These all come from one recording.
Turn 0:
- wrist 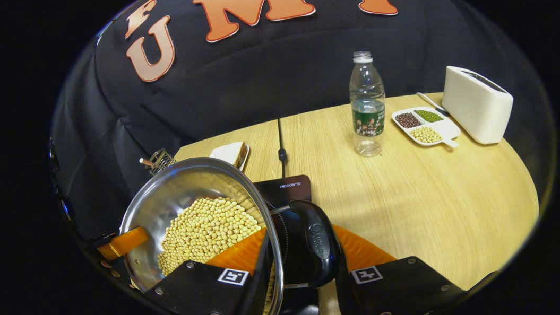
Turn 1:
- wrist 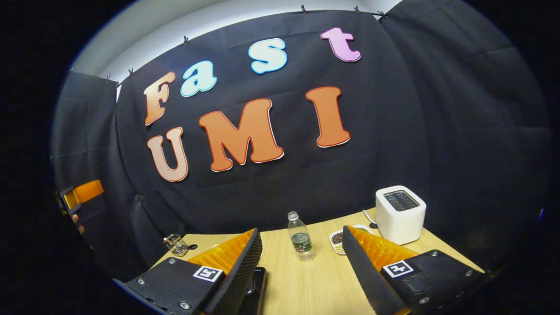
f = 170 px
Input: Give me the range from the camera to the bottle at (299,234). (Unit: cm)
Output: around 42.4 cm
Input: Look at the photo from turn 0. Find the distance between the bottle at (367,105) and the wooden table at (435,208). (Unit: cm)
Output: around 21.2 cm
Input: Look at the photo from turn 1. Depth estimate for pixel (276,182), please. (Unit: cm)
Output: around 73.3 cm
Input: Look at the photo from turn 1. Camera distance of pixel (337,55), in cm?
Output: around 63.5 cm
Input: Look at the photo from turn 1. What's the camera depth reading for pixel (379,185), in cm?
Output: around 70.8 cm
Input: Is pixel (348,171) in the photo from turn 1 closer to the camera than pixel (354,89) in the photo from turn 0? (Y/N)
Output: N
